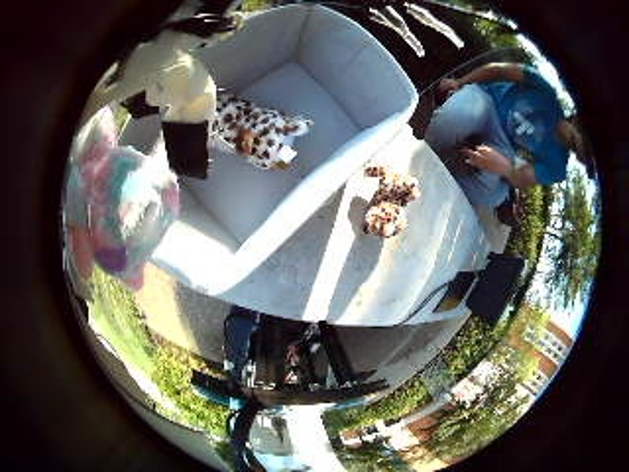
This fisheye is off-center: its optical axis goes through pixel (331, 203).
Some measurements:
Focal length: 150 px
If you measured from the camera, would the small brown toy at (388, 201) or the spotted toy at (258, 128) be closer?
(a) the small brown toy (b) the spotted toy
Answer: (b) the spotted toy
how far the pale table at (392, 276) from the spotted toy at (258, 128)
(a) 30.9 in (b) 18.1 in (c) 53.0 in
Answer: (b) 18.1 in
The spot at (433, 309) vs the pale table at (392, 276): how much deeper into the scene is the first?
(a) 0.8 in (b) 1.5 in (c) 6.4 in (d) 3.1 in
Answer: (c) 6.4 in
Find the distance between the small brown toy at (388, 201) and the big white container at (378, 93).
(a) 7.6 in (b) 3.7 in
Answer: (a) 7.6 in
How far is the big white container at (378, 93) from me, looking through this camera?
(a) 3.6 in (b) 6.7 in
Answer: (b) 6.7 in
